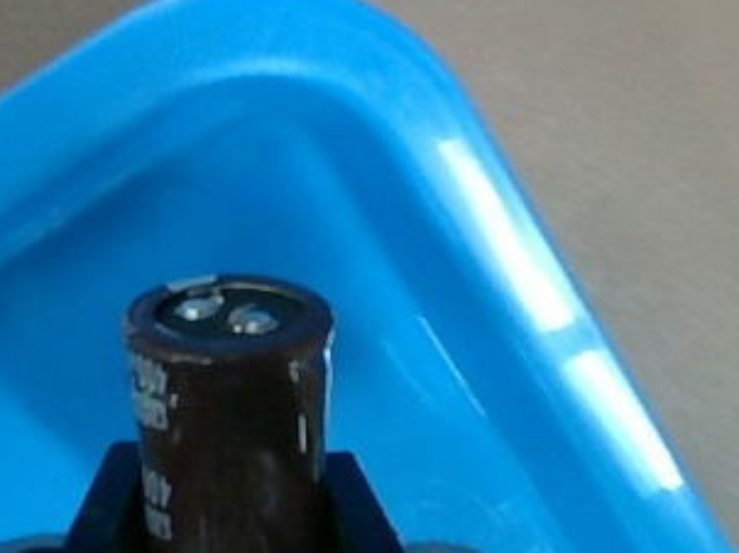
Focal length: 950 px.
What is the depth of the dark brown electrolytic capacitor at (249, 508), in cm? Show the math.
Physical size ≈ 2.6 cm
Endpoints: (143, 508), (326, 508)
Size in the image = 326 − 143 = 183 px
Depth = focal length × physical size ÷ size in the image = 950 × 2.6 ÷ 183 = 13.5 cm
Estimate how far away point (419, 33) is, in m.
0.17
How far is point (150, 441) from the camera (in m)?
0.13
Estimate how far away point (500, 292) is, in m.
0.15
